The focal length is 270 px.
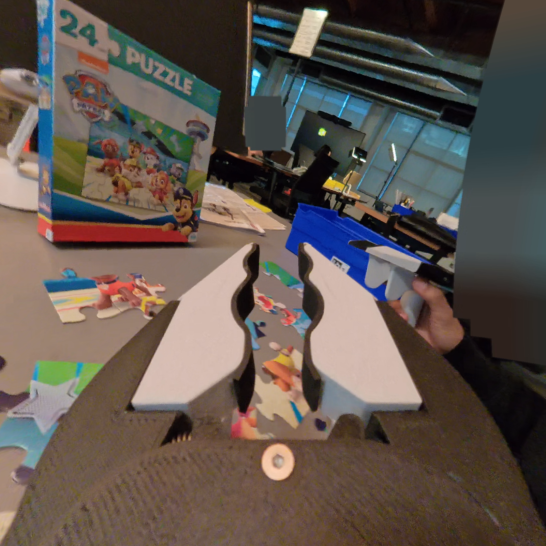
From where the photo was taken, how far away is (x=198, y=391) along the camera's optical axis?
6.6 cm

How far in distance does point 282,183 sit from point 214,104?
2.632 m

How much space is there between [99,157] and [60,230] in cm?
8.6

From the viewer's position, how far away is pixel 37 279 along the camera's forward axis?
0.825 ft

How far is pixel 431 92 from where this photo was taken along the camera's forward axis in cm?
468.4

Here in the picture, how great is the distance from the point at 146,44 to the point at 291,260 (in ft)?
1.286

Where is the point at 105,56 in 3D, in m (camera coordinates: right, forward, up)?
(-0.159, 0.270, 0.207)

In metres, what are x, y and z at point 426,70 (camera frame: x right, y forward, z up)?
(2.502, 4.390, 3.282)

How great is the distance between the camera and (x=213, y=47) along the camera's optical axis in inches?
17.18

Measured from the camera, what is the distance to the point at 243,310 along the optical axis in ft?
0.334

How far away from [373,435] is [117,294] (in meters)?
0.273

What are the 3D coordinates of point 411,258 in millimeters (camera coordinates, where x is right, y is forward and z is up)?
(166, 320, 17)

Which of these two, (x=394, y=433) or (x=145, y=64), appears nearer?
(x=394, y=433)

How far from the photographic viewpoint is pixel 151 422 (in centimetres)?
6.1

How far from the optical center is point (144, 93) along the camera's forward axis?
0.306 metres

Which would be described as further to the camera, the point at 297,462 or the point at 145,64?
the point at 145,64

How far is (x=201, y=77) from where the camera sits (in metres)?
0.430

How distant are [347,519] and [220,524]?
0.020m

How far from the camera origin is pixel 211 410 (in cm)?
6.6

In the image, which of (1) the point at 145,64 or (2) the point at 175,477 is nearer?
(2) the point at 175,477

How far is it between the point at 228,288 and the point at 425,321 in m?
0.331
